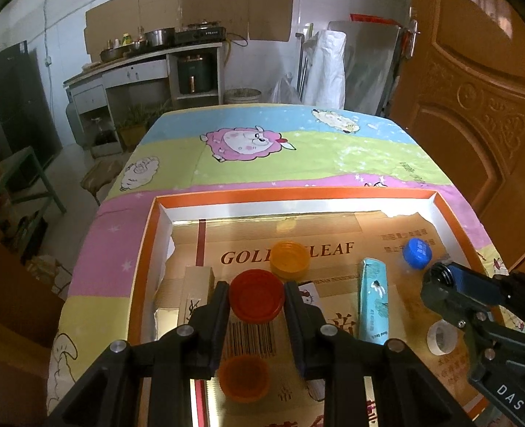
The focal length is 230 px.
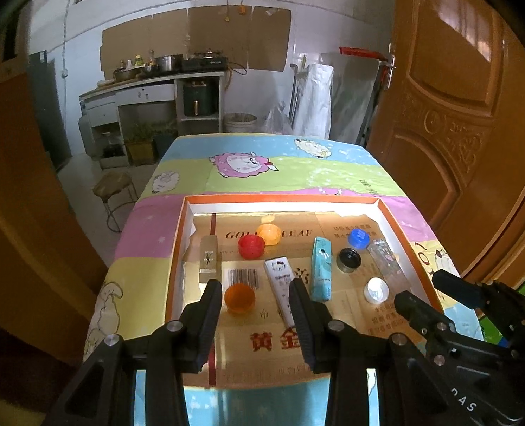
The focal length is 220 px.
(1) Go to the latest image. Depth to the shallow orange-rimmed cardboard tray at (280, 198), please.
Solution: ~0.294 m.
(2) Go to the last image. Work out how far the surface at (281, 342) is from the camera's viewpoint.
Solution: ~0.174 m.
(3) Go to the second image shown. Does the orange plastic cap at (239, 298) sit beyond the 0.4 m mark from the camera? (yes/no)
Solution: No.
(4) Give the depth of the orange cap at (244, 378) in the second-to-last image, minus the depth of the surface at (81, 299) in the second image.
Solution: -0.052 m.
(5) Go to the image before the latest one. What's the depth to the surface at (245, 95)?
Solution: ~1.566 m.
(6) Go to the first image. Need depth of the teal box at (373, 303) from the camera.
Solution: ~0.132 m.
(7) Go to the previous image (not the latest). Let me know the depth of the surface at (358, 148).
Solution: ~0.318 m.
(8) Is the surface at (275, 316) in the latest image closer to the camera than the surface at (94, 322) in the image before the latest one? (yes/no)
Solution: No.
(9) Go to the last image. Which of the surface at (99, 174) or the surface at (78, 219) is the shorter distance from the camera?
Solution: The surface at (78, 219).
